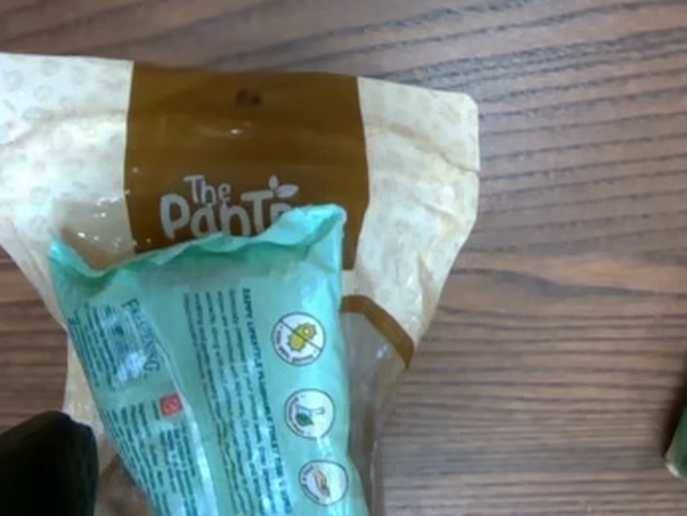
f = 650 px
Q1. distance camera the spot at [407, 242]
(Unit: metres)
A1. approx. 0.204 metres

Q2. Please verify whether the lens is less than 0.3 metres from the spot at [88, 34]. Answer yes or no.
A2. yes

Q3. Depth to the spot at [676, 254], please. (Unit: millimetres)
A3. approx. 229 millimetres

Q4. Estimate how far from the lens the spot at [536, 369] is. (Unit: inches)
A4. approx. 9.3 inches

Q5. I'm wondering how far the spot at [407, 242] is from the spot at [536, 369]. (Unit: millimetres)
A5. approx. 75 millimetres

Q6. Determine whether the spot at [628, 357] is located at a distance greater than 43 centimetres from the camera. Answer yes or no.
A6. no

